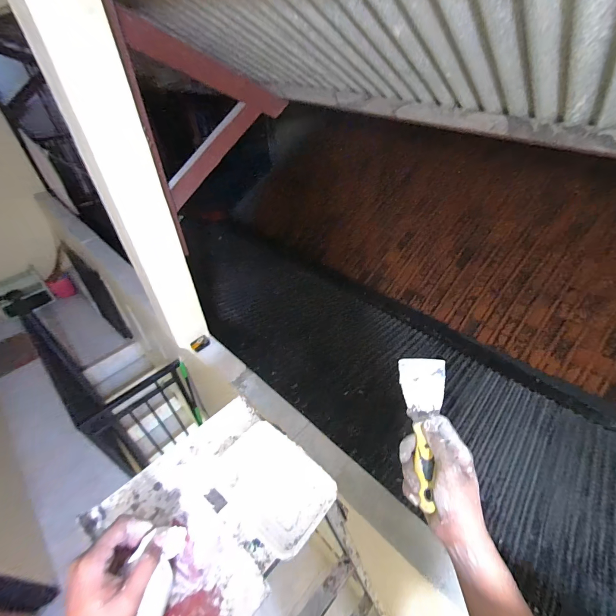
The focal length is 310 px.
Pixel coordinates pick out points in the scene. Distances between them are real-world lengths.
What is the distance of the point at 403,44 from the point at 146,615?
120.6 centimetres

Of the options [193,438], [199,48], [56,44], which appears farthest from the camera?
[199,48]

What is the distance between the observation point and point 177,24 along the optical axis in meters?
1.201

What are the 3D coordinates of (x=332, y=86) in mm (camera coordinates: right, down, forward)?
(109, -970, 1348)

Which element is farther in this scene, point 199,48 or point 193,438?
point 199,48

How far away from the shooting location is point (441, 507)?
0.361 meters

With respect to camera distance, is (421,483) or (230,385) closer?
(421,483)

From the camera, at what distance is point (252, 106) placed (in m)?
1.545

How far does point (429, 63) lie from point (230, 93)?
0.970m

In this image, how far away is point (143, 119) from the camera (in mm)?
1141

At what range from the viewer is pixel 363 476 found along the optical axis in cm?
126.0

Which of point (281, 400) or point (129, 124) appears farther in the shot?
point (281, 400)

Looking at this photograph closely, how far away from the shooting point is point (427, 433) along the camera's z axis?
40.1 centimetres

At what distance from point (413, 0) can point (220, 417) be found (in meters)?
0.924

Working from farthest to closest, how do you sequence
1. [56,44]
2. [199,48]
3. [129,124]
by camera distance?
[199,48], [129,124], [56,44]

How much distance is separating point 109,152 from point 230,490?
3.965 feet

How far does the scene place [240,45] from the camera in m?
1.221

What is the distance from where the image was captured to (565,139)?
2.981 feet

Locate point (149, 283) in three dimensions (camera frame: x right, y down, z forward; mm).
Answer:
(-765, -117, 1477)

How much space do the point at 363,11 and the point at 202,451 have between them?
3.299 ft

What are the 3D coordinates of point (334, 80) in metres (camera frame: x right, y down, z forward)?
(0.111, -0.950, 1.284)

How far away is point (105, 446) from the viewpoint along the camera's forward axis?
2220mm

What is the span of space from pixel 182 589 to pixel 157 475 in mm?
165
